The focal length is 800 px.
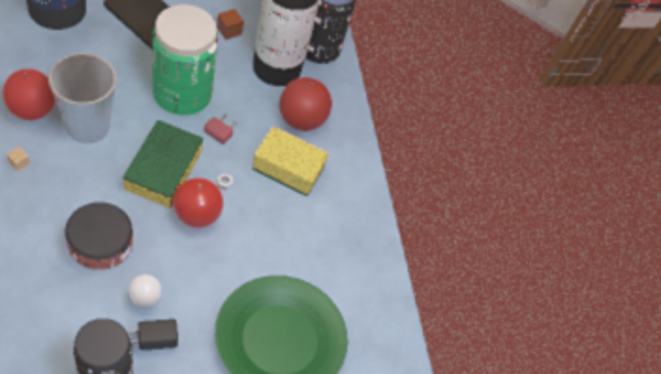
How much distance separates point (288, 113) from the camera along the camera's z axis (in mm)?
1147

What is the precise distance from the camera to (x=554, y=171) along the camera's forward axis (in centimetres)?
214.0

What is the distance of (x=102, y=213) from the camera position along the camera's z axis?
100.6 centimetres

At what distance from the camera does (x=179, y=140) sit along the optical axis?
1098mm

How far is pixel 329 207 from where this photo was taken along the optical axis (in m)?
1.123

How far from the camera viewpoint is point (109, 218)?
3.293ft

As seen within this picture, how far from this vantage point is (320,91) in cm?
114.7

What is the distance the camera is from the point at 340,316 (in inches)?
39.81

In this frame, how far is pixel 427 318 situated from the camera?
5.985 ft
